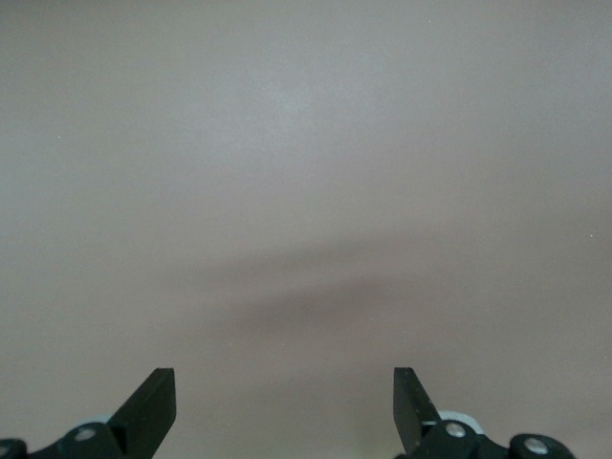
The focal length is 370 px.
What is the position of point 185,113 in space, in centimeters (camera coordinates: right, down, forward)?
(-18.2, -17.7, 54.3)

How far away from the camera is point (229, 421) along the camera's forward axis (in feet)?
2.101

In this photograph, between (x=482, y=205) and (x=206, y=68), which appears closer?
(x=206, y=68)

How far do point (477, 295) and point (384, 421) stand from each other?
273 millimetres

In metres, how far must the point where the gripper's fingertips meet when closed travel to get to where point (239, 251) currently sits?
0.433

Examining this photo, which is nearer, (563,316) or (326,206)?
(326,206)

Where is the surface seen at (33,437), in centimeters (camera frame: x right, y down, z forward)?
(-47.2, 35.0, 63.3)

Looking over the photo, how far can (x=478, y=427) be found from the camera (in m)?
0.648

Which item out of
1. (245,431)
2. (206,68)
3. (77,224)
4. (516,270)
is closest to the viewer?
(206,68)

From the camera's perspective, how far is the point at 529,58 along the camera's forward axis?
543 millimetres

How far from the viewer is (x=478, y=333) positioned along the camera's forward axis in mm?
624

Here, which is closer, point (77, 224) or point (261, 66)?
point (261, 66)

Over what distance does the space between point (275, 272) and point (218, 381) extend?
0.709 feet

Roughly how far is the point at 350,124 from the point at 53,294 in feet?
1.769

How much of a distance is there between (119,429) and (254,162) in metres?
0.477

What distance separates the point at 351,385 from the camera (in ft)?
2.083

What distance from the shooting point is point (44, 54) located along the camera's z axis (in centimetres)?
52.2

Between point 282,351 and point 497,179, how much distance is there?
443mm

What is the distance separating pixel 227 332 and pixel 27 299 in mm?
322

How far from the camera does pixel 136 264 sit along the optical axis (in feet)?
1.914

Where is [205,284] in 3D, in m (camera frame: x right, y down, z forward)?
(-0.166, 0.081, 0.593)

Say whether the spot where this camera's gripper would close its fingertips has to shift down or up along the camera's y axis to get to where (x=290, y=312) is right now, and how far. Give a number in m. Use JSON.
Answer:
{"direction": "down", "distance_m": 0.066}

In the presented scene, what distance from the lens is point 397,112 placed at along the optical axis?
552 millimetres

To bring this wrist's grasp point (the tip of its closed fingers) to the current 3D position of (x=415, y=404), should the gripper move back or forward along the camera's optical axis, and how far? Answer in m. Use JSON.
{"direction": "back", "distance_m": 0.046}

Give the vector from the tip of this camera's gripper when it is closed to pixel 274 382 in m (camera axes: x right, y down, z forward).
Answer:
(-0.048, 0.192, 0.465)

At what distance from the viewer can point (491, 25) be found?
0.533 metres

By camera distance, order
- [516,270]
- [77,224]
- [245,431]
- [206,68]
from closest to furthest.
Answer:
[206,68] → [77,224] → [516,270] → [245,431]
